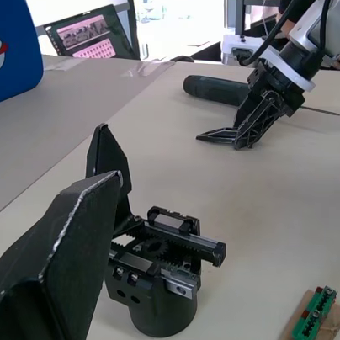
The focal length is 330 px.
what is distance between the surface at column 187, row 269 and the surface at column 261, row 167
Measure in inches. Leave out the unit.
8.4

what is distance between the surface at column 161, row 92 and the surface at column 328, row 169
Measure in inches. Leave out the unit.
13.3

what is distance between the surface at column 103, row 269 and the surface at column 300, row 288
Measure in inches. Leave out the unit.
7.9

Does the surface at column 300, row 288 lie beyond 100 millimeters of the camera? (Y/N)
Y

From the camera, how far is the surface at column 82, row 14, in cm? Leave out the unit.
107.7

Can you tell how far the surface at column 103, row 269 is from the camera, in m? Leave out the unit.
0.087

